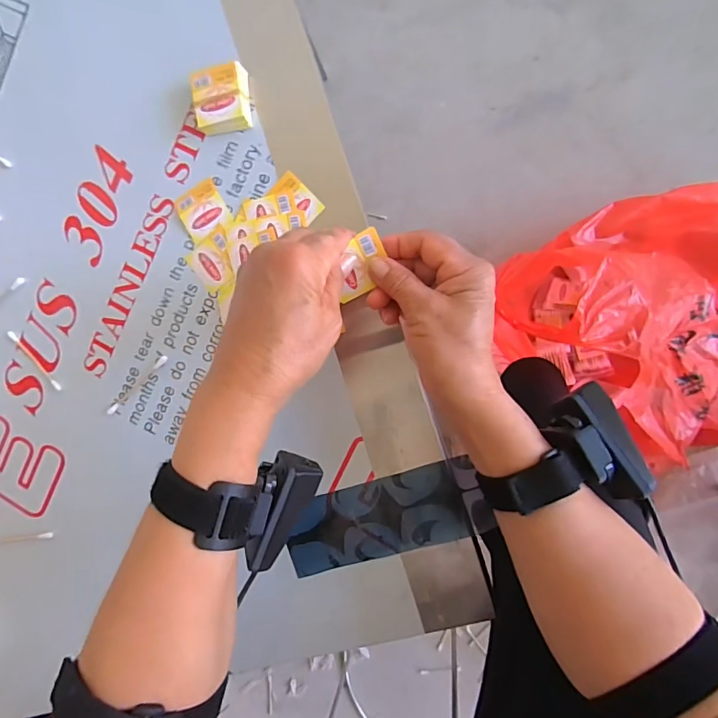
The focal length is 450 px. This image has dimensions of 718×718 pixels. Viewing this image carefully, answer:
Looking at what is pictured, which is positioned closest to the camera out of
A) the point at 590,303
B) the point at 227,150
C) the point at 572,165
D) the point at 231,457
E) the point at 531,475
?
the point at 231,457

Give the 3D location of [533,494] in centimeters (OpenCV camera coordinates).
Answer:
(10.1, 7.8, 26.1)

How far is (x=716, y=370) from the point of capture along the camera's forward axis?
0.622 meters

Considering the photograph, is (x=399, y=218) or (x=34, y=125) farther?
(x=399, y=218)

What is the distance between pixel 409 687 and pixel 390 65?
3.568 ft

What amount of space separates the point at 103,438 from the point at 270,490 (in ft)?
0.690

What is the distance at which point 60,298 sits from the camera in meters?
0.403

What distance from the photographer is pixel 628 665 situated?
234mm

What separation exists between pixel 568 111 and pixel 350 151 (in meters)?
0.368

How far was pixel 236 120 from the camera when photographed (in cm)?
35.6

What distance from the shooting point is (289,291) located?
0.788ft

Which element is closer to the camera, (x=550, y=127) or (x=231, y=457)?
(x=231, y=457)

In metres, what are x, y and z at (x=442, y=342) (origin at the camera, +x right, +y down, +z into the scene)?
(0.050, -0.010, 0.271)

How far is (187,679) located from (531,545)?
200mm

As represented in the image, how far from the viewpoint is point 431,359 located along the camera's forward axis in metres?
0.277

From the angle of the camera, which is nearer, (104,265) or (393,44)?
(104,265)

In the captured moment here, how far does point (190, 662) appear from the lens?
0.742ft

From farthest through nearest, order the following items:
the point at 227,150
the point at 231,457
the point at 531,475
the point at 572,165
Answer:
1. the point at 572,165
2. the point at 227,150
3. the point at 531,475
4. the point at 231,457

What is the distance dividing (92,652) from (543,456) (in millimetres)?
259

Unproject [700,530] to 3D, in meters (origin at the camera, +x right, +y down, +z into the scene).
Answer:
(0.447, 0.224, 0.591)

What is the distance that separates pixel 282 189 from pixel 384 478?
24.4 centimetres

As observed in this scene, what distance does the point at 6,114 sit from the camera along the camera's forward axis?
16.00 inches

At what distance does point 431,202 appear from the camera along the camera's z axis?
0.793 m
